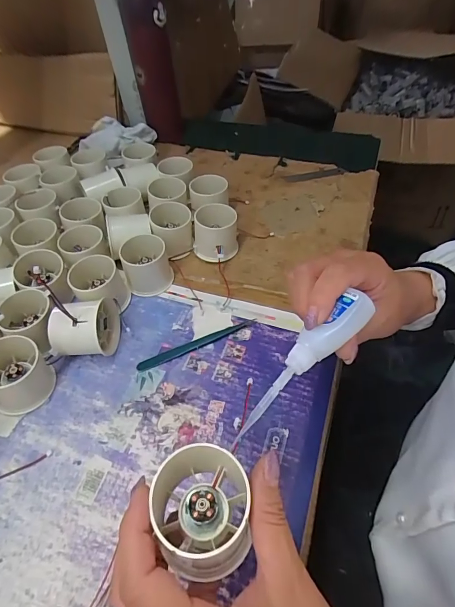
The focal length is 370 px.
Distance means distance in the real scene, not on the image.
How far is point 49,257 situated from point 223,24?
794mm

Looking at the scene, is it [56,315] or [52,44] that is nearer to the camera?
[56,315]

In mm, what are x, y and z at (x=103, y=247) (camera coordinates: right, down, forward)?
(-152, -70, 450)

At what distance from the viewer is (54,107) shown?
2.070ft

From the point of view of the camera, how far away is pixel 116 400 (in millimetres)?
355

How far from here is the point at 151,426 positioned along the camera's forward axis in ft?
1.109

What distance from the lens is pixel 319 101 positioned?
1204 mm

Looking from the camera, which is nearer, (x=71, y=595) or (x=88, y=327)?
(x=71, y=595)

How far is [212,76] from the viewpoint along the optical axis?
1011 mm

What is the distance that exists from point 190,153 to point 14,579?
57.6 cm

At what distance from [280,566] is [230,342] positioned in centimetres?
21.6

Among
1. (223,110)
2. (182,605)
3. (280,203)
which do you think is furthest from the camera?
(223,110)

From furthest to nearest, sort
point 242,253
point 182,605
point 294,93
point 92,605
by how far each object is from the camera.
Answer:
point 294,93 → point 242,253 → point 92,605 → point 182,605

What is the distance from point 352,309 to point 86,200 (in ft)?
1.225

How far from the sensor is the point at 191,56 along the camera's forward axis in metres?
0.907

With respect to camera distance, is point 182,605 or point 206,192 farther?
point 206,192

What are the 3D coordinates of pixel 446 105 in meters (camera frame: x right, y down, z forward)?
(0.874, -0.794, 1.444)

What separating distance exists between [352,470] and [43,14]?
31.71 inches

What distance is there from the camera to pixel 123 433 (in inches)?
13.18

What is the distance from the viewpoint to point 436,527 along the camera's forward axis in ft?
0.804

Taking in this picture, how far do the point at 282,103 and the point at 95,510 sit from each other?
3.977 ft

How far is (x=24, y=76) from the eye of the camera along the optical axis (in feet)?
1.954

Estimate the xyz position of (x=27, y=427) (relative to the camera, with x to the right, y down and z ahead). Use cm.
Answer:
(-17.9, 11.0, 34.3)
